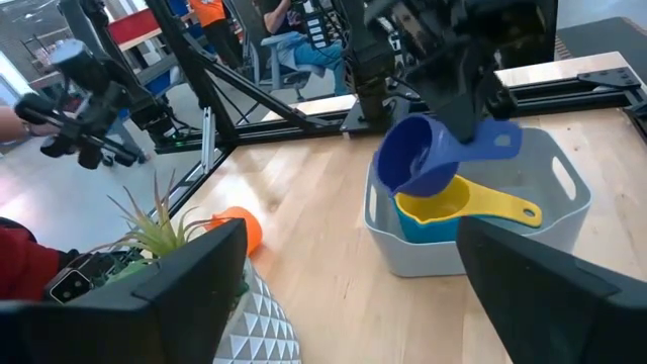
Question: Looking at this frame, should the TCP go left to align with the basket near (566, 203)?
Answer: No

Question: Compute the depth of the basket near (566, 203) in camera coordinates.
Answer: 31.1 cm

